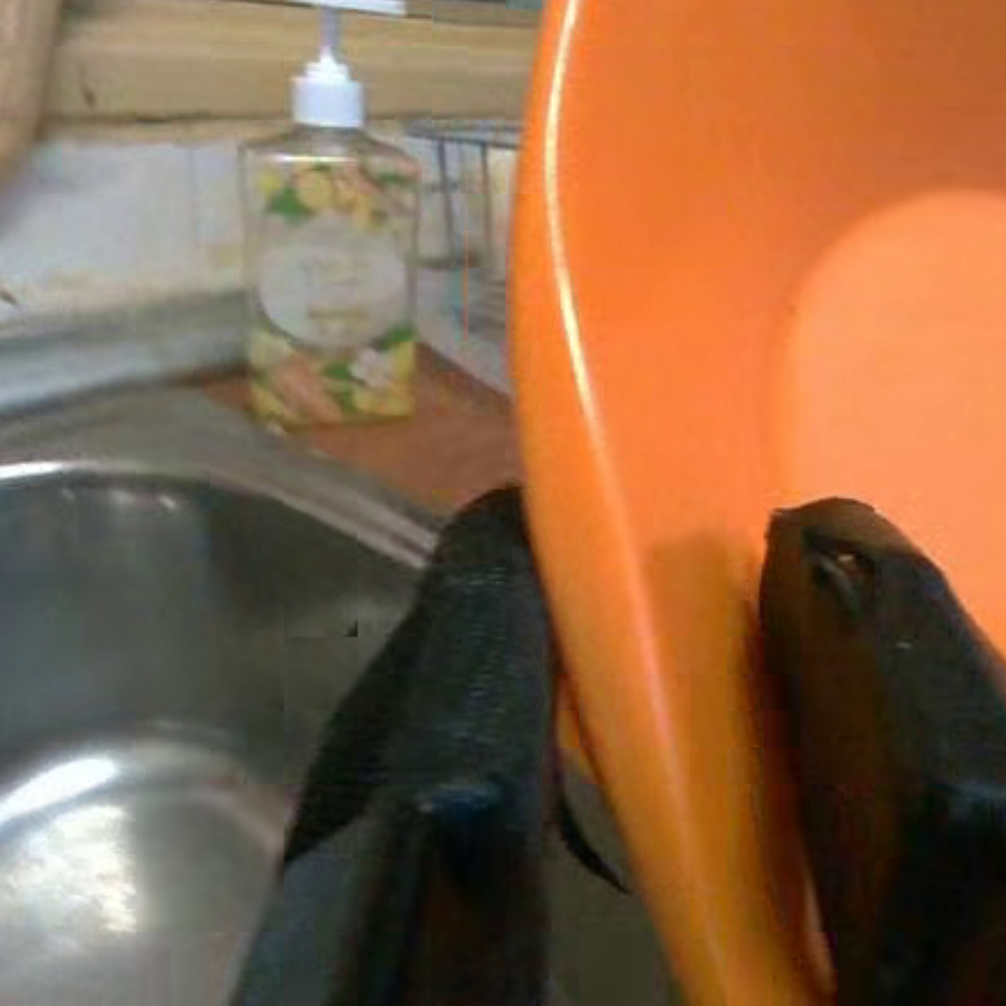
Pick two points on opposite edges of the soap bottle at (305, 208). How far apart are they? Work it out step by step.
Real size: about 7.2 cm
Edges: (245, 208), (416, 208)
Size in pixels = 416 - 245 = 171 px
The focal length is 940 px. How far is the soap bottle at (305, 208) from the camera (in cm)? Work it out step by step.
Depth = focal length * real size / size in pixels = 940 * 7.2 / 171 = 39.6 cm
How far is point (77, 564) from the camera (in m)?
0.370
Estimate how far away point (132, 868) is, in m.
0.376
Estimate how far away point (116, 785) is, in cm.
39.9
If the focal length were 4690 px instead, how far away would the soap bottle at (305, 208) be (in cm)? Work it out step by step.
Depth = focal length * real size / size in pixels = 4690 * 7.2 / 171 = 197.5 cm
